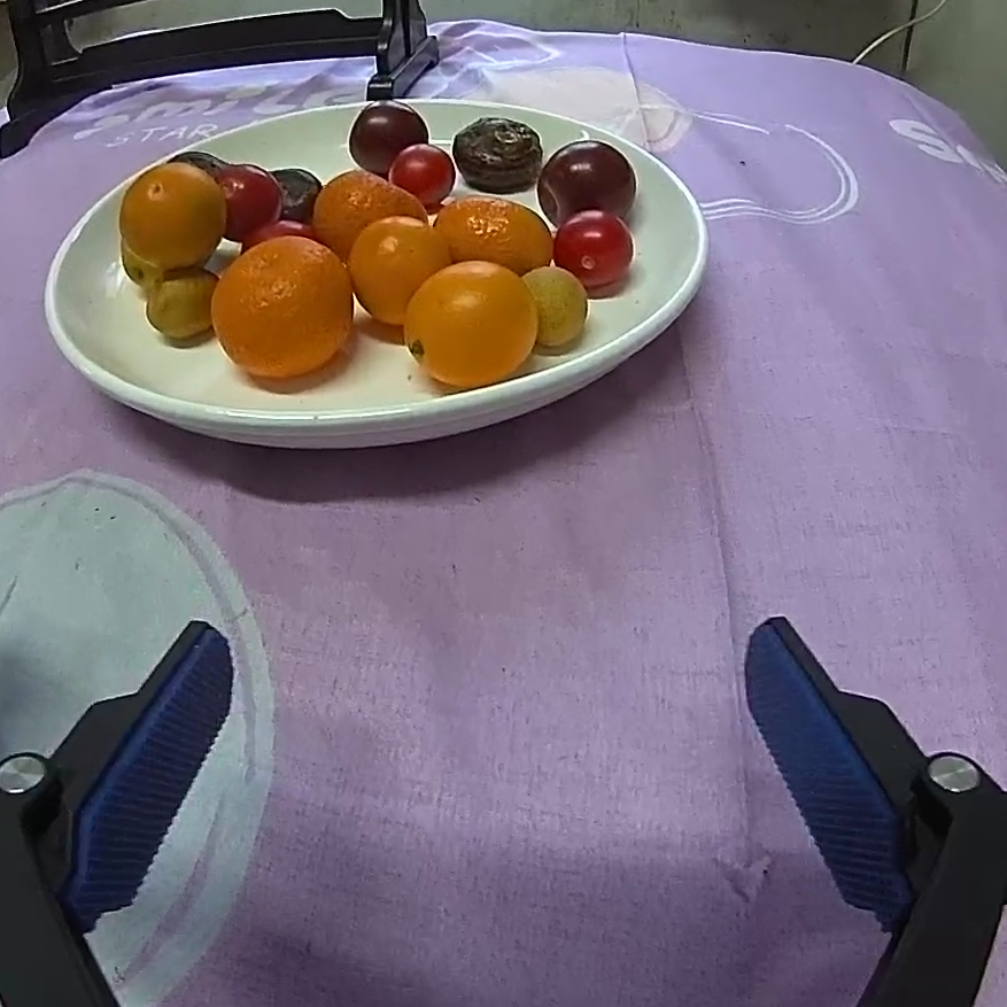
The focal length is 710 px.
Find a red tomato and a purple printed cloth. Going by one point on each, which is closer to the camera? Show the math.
Red tomato: pixel (591, 246), depth ≈ 24.5 cm
Purple printed cloth: pixel (509, 878), depth ≈ 12.1 cm
Depths: 12.1 < 24.5
Closer to the camera: purple printed cloth
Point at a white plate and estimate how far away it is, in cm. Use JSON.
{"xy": [87, 277], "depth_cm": 24.2}
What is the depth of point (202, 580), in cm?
17.6
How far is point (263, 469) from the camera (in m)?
0.203
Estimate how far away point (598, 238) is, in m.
0.245
